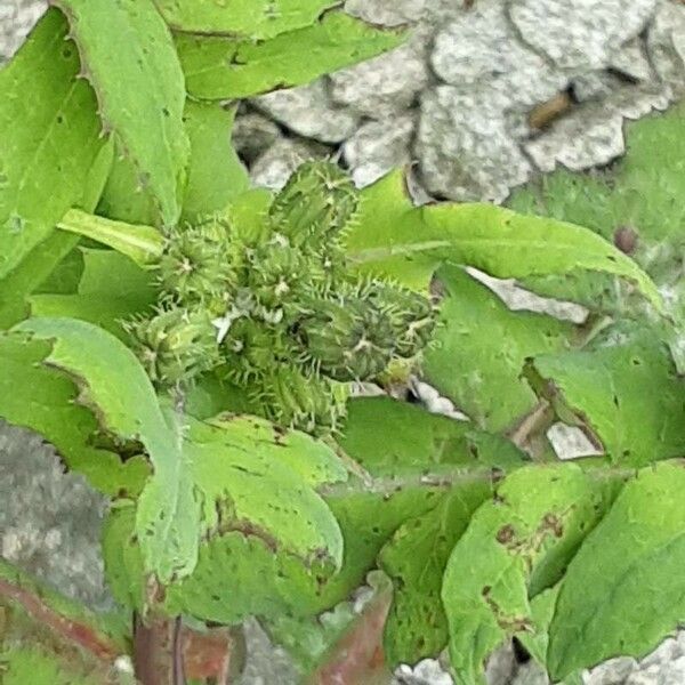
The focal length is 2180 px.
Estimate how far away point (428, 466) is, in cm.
26.8
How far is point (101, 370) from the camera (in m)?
0.224
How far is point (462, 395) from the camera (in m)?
0.285
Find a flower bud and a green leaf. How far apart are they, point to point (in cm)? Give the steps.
Flower bud: at (175, 345), depth ≈ 23.9 cm
Green leaf: at (475, 240), depth ≈ 26.3 cm
Gap in the image plane ≈ 3.7 cm
Depth gap = 26.3 - 23.9 = 2.4 cm
Straight-line distance = sqrt(gap in the image plane^2 + depth gap^2) = sqrt(3.7^2 + 2.4^2) = 4.4 cm
